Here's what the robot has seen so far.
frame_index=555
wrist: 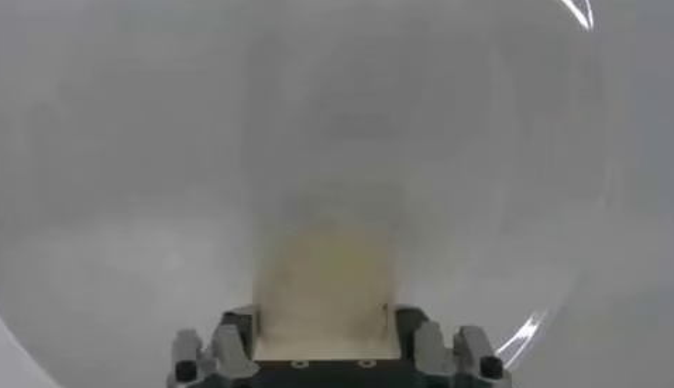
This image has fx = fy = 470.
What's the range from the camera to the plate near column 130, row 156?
205 millimetres
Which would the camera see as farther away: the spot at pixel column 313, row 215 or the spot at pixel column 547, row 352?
the spot at pixel column 547, row 352
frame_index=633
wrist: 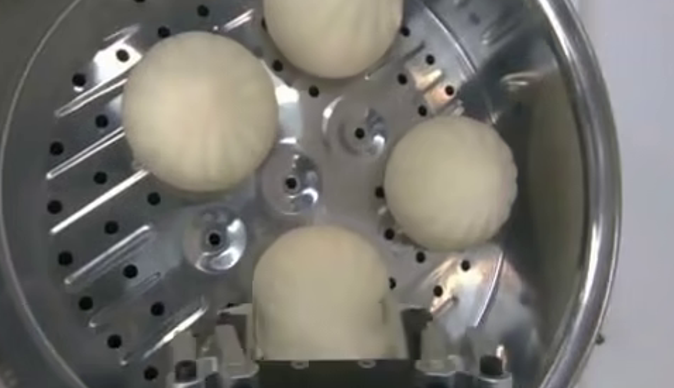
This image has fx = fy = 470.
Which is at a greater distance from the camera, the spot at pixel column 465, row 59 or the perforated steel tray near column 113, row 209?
the spot at pixel column 465, row 59
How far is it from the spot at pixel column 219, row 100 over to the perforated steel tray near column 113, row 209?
81 millimetres
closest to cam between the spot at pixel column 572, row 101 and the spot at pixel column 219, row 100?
the spot at pixel column 219, row 100
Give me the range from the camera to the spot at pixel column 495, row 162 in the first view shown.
253 millimetres
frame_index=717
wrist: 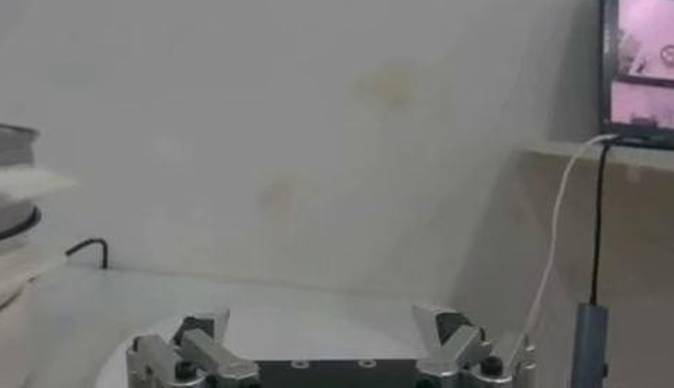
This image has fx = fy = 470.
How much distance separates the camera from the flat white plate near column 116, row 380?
367 millimetres
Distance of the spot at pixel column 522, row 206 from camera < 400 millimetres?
no
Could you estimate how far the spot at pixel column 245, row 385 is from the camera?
143 millimetres
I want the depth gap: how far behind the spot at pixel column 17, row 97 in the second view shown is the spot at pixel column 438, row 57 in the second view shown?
67 millimetres
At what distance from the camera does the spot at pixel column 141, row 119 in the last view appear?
668 millimetres
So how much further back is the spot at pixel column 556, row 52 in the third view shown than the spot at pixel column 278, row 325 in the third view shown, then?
150 millimetres
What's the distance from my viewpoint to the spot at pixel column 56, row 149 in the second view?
215 millimetres
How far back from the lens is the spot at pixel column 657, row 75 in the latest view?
666 millimetres
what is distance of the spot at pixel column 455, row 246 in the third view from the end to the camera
253 millimetres
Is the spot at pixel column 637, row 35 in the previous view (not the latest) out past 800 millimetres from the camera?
no
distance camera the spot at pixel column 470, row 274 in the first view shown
257 millimetres
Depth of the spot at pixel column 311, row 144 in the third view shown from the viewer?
685 millimetres
